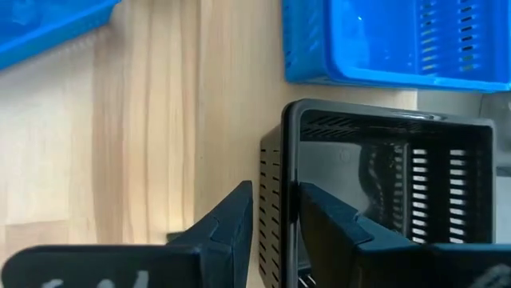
Prompt: how much further does the gripper need to advance to be level with the blue basket near (387, 43)
[centimetres] A rough figure will do. Use a full sentence.
Response: Along the gripper's pointing direction, the blue basket near (387, 43) lies ahead of the fingertips by 13 centimetres.

Prompt: how much further does the gripper need to advance to be level with the black basket near (402, 161)
[centimetres] A rough figure will do. Use a full sentence.
Response: Along the gripper's pointing direction, the black basket near (402, 161) lies ahead of the fingertips by 9 centimetres.

Prompt: Where does the black basket near (402, 161) sit, left or right, with respect to the gripper? Use a full sentence.
Response: Relative to my fingers, the black basket near (402, 161) is on my right.

Prompt: Is the blue basket near (387, 43) to the gripper's left or to its right? Use a full sentence.
Response: Measured against the claw, the blue basket near (387, 43) lies right.

Prompt: Looking at the wrist feed, should the fingers be moved up or down to point at the blue basket near (387, 43)? Use a full sentence.
Response: In the wrist camera image, pointing straight at the blue basket near (387, 43) requires the gripper to move up.

